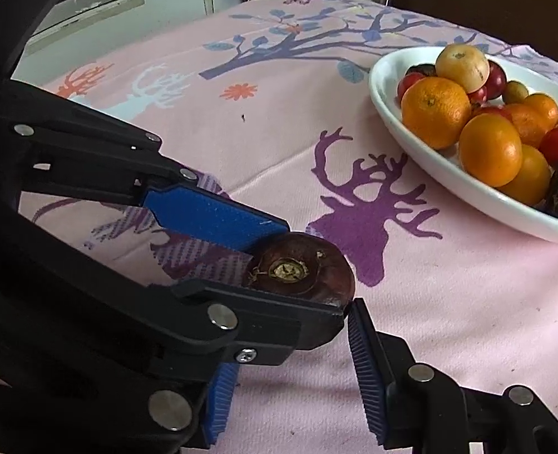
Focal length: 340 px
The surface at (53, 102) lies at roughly 3.8 inches from the camera.
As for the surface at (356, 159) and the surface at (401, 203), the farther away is the surface at (356, 159).
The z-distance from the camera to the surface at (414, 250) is 6.4 inches.
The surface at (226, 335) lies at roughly 2.6 inches from the camera.
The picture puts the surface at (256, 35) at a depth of 15.6 inches.
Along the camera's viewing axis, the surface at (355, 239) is 6.7 inches out.
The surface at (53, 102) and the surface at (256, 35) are 14.4 inches apart.
